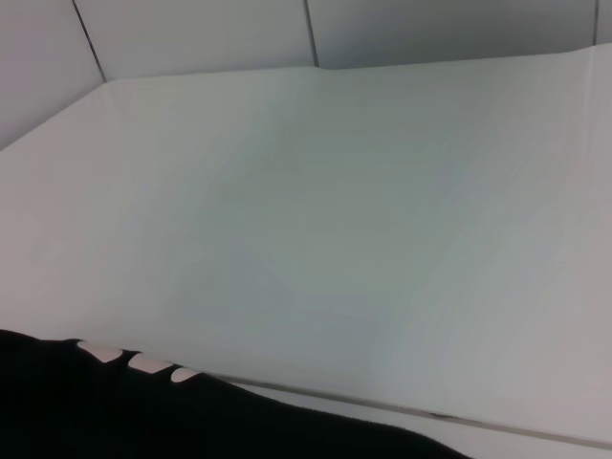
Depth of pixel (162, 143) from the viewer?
752 millimetres
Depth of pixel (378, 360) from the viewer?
373 millimetres
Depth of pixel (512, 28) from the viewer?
767 millimetres
